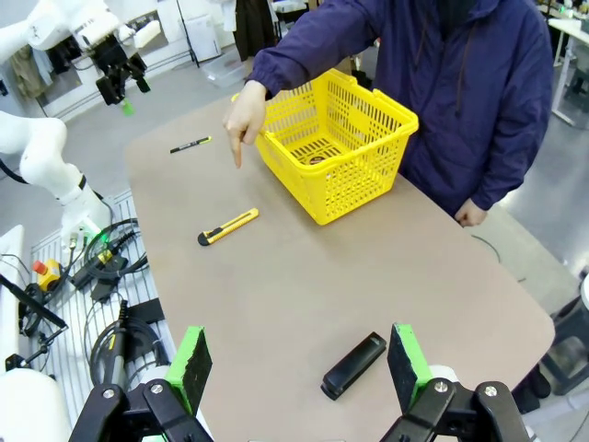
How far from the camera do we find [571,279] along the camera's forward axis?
4.585ft

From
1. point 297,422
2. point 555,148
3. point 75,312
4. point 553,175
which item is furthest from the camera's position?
point 555,148

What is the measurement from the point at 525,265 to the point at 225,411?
1.722 m

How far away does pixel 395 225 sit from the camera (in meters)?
0.658

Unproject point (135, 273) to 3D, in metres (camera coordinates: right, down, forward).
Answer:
(-0.441, 0.122, 0.853)

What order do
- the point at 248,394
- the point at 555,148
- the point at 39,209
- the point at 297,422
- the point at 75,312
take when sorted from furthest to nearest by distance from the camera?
the point at 39,209, the point at 555,148, the point at 75,312, the point at 248,394, the point at 297,422

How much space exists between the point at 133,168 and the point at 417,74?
82.4cm

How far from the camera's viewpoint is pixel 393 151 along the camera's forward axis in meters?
0.588

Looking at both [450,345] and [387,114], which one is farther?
[387,114]

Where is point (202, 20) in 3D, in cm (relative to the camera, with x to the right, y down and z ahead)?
(-109.5, -249.5, 335.7)

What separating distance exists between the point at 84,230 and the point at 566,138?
332.5cm

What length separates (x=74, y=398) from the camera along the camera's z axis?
62.9cm

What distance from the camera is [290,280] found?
61.3cm

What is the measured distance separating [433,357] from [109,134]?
345.4cm

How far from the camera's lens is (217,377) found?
51.1cm

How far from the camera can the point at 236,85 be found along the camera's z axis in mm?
3081

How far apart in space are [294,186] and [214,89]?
2.916 metres

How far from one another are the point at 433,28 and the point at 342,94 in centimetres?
27.9

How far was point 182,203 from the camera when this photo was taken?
31.15 inches

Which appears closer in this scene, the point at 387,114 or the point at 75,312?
the point at 387,114

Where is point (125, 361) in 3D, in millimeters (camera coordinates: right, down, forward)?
(-397, 312, 675)

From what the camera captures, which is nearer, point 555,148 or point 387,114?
point 387,114

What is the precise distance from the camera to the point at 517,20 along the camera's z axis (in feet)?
1.310
